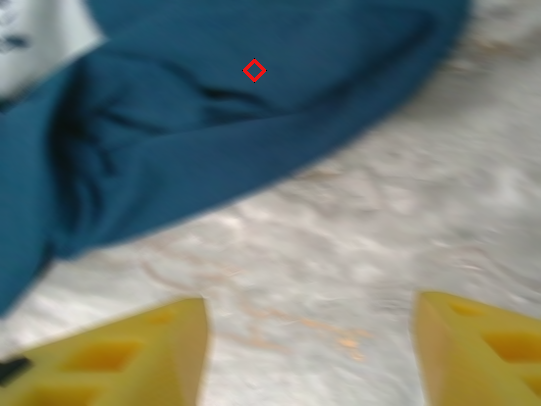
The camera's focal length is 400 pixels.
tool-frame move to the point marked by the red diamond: 2.8 cm to the left; 2.7 cm up; 13.9 cm forward
